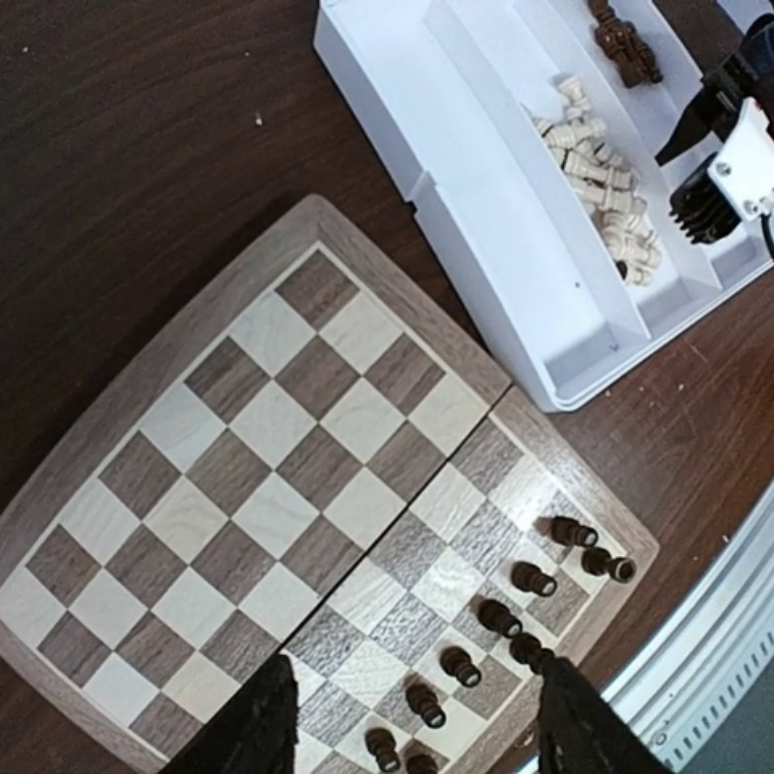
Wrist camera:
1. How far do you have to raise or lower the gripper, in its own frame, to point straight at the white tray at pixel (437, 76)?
0.151 m up
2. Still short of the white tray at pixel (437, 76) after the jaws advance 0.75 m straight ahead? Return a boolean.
false
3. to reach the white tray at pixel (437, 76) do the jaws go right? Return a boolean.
true
